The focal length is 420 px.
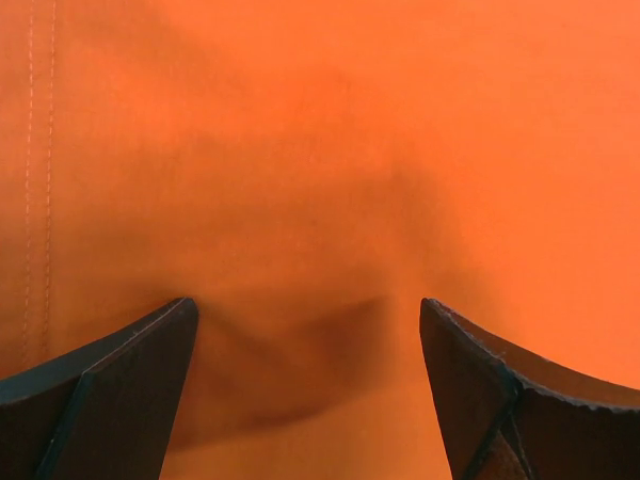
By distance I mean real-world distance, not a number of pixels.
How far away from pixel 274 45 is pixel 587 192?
16.0cm

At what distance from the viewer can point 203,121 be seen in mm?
152

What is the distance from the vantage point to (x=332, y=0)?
0.539 feet

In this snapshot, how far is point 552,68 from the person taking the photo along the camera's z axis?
191 mm

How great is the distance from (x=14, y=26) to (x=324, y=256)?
130mm

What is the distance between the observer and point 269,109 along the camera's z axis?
0.159 m

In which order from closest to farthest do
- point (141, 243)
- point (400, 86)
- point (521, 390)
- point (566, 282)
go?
point (521, 390)
point (141, 243)
point (400, 86)
point (566, 282)

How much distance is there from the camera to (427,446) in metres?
0.177

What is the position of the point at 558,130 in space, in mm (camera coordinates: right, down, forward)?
(113, -52, 192)

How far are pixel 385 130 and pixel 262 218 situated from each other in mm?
62

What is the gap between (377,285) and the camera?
0.555 ft

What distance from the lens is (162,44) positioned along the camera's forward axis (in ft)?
0.488

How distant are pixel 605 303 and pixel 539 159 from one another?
78 mm

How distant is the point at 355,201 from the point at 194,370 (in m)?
0.088

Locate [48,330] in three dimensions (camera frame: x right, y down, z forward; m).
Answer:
(-0.092, 0.030, 0.141)

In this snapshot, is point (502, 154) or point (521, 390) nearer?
point (521, 390)

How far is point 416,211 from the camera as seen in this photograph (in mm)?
174

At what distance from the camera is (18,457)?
6.3cm

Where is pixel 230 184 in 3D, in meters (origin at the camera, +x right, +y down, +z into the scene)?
(-0.033, -0.021, 0.155)

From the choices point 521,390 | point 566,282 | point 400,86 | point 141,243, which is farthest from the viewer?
point 566,282

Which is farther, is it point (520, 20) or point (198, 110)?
point (520, 20)

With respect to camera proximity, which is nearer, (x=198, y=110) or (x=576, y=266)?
(x=198, y=110)

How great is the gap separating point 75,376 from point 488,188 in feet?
0.548
